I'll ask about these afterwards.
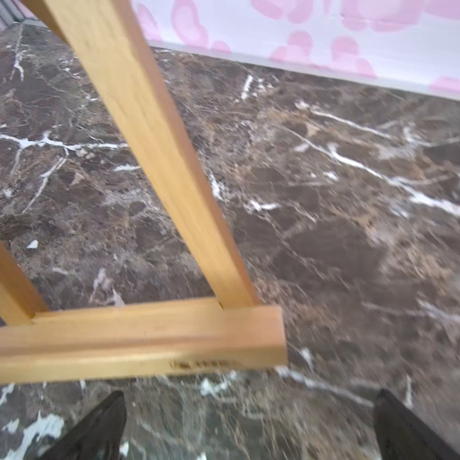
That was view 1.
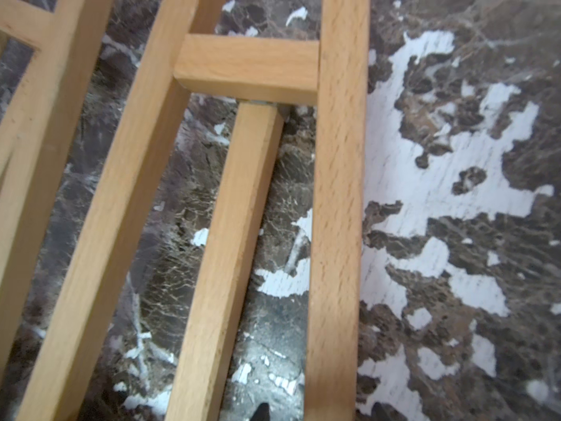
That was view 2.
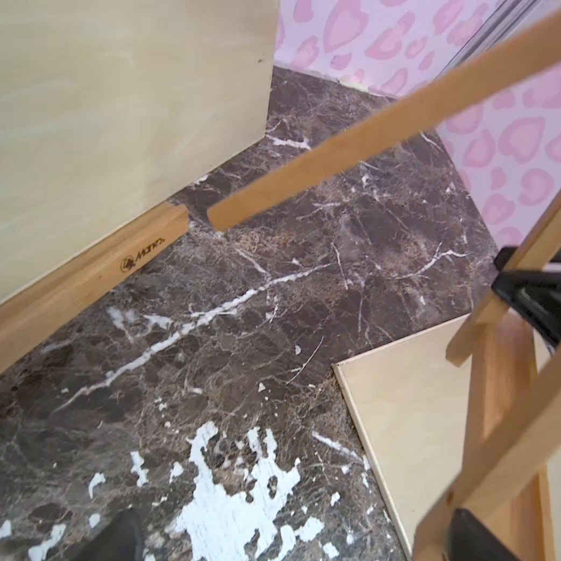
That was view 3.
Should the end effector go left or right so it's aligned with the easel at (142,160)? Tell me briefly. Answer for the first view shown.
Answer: Going by the photo, left.
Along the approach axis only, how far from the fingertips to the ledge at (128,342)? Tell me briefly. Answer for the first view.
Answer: Looks like 38 mm.
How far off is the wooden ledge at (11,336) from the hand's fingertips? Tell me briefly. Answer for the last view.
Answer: Around 159 mm to the wooden ledge at (11,336).
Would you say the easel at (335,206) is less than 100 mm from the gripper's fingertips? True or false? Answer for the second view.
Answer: true
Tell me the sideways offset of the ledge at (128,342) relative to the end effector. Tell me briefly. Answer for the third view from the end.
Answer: Just about 66 mm to the left.
